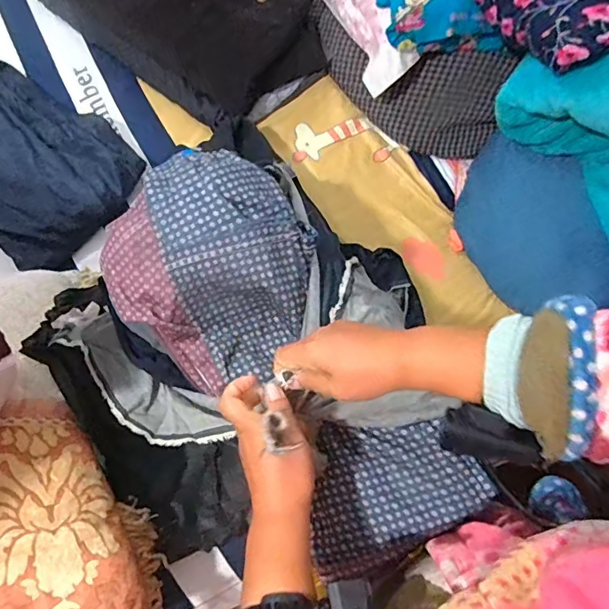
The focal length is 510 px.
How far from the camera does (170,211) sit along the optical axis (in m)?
0.54

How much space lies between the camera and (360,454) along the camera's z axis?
559mm

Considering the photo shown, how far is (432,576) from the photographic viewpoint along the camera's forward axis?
500 mm

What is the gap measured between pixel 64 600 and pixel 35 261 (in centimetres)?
57.6

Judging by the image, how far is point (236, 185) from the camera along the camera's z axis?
0.57m

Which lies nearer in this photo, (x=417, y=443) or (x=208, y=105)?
(x=417, y=443)

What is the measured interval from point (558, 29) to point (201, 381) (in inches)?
26.88

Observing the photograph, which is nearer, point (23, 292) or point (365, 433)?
point (365, 433)

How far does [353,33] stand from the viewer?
1005 millimetres

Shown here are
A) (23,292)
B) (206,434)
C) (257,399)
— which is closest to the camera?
(257,399)

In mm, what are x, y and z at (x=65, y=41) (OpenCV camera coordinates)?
(-517, -565, 1049)

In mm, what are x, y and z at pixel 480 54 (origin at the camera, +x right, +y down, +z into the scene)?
(320, -463, 993)

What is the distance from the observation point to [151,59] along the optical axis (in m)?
1.03

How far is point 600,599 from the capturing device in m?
0.28

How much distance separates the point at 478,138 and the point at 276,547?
36.78 inches

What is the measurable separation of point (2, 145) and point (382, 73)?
0.72 m

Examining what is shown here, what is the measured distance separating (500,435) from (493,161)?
764mm

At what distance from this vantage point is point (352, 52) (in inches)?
42.18

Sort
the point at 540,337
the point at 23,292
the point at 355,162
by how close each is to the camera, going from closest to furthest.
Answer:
the point at 540,337 → the point at 23,292 → the point at 355,162

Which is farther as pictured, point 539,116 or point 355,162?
point 355,162

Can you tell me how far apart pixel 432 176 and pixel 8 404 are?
34.68 inches

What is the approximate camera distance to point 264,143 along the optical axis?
923 mm

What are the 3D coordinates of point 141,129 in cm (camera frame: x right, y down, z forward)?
(-34.0, -36.2, 102.5)
